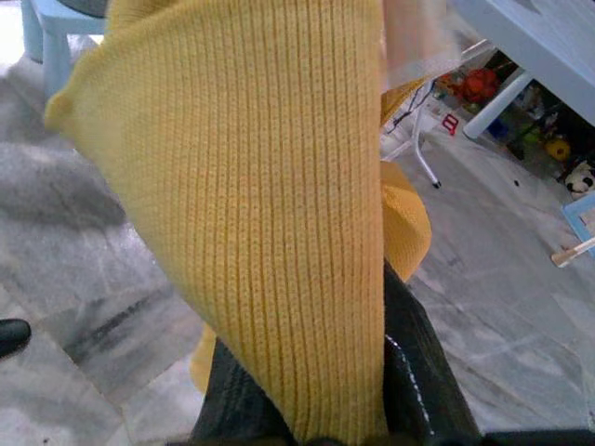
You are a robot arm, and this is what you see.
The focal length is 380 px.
Query: Farther one, pixel <552, 423> or pixel <383, 409>? Answer in JSON.
Result: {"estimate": "pixel <552, 423>"}
Query: Tell me the distance from the camera to pixel <104, 344>. Report lengths in metres. Answer in JSON.
Result: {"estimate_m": 0.759}
Query: Give the depth of pixel <360, 33> relative to the camera. Report lengths in metres. Answer in JSON.
Result: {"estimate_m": 0.061}
Query: What's the range from the camera to pixel <139, 347> in metres? Answer in JSON.
Result: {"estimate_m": 0.778}
Query: Given 1 m, is pixel <49, 422> nearer the camera than that? Answer in JSON.
Result: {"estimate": true}
Query: camera to pixel <112, 277> distance pls
Report lengths in metres. Answer in JSON.
Result: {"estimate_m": 0.833}
